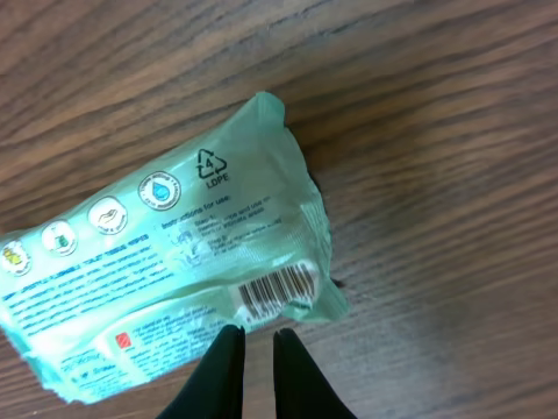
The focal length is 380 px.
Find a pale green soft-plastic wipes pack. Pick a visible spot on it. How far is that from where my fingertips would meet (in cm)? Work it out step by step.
Where the fingertips would meet: at (260, 346), depth ~ 9.5 cm
Pale green soft-plastic wipes pack: at (188, 254), depth ~ 11.9 cm
Ahead = object depth - fingertip depth = 11.9 - 9.5 = 2.4 cm
Right of the fingertips ~ -2.3 cm
Down from the fingertips ~ -2.0 cm
Distance = sqrt(ahead**2 + right**2 + down**2) = sqrt(2.4**2 + (-2.3)**2 + (-2.0)**2) = 3.9 cm
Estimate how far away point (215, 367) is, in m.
0.071
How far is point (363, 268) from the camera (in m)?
0.138
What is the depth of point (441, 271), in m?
0.135
